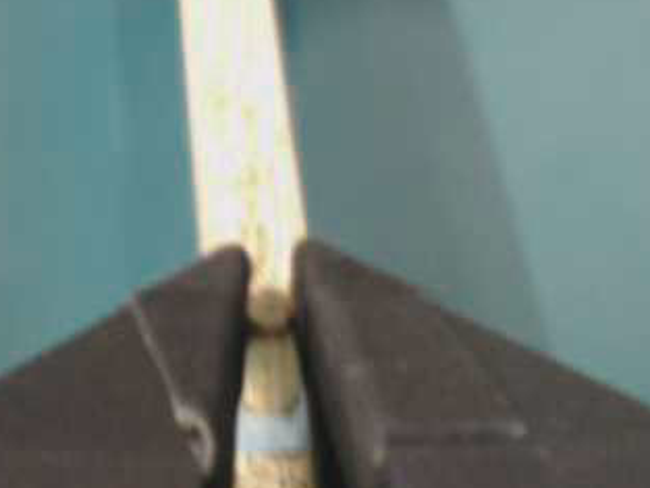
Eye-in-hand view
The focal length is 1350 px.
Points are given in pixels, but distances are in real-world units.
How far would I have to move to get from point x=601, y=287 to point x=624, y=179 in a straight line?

~0.024 metres.

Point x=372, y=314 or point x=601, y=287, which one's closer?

Point x=372, y=314.

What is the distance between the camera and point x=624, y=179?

~0.248 metres.

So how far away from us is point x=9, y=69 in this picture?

~0.272 metres.

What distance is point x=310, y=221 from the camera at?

~0.247 metres.

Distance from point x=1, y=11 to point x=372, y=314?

~0.193 metres.

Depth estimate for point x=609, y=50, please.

~0.265 metres.

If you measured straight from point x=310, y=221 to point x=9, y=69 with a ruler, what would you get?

~0.074 metres.

